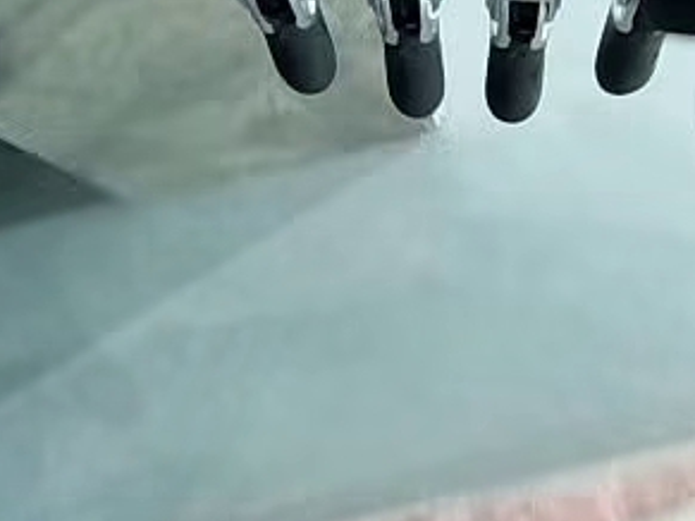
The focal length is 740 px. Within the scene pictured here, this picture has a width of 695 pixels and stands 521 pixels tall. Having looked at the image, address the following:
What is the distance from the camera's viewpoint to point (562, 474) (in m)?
0.277

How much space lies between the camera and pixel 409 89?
16.6 centimetres

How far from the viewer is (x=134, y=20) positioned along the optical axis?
0.212 metres

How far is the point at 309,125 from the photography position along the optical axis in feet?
0.968

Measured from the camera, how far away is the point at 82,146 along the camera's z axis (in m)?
0.298

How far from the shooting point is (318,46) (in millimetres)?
146

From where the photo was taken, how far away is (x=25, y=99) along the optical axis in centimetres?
25.6

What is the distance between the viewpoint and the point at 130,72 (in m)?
0.241

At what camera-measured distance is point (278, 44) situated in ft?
0.463
